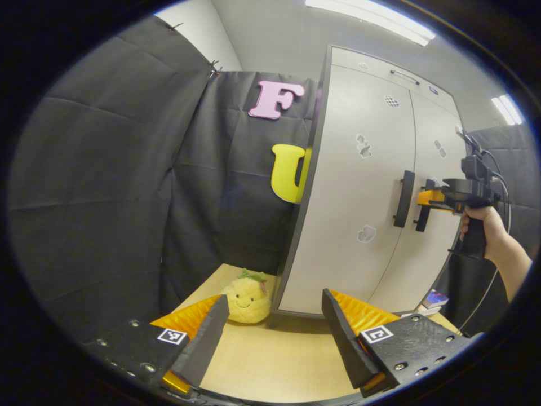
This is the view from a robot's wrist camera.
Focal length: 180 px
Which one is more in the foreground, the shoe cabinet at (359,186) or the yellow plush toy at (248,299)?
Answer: shoe cabinet
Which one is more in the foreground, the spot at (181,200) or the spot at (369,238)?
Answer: spot at (369,238)
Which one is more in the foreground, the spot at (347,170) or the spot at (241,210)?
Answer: spot at (347,170)
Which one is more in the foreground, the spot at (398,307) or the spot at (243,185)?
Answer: spot at (398,307)
